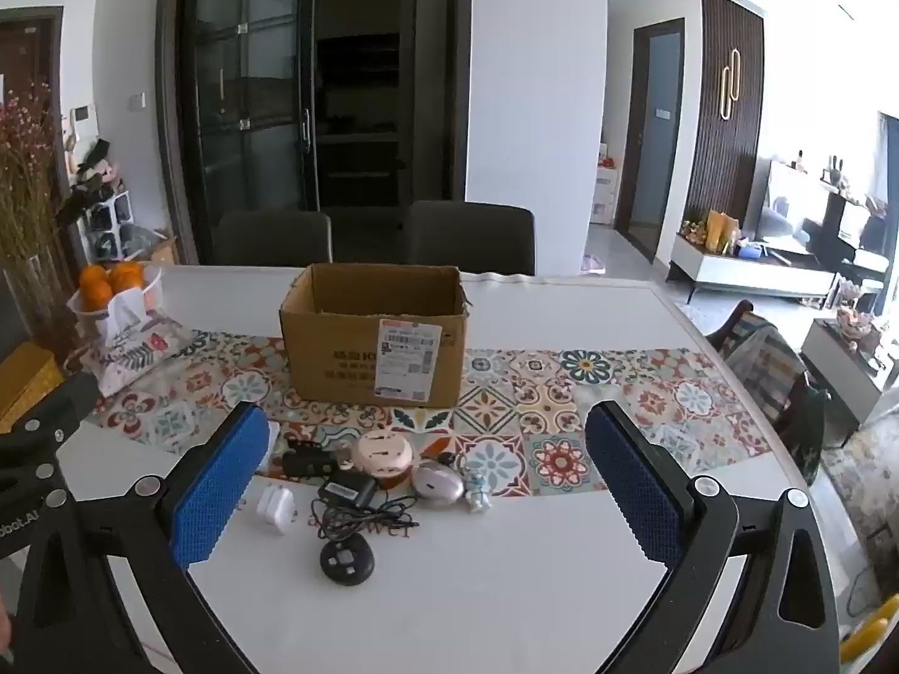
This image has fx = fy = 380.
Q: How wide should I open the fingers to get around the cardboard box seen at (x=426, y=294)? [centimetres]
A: To fit around the cardboard box seen at (x=426, y=294), the fingers should spread 23.1 centimetres.
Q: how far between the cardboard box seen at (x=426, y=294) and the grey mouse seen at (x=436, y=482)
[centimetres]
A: distance from the cardboard box seen at (x=426, y=294) to the grey mouse seen at (x=436, y=482) is roughly 29.2 centimetres
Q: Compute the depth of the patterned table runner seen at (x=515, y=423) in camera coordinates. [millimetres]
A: The distance between the lens and the patterned table runner seen at (x=515, y=423) is 503 millimetres.
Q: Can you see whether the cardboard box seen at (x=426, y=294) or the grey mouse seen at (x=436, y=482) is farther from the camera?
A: Checking the cardboard box seen at (x=426, y=294) against the grey mouse seen at (x=436, y=482), the farther from the camera turns out to be the cardboard box.
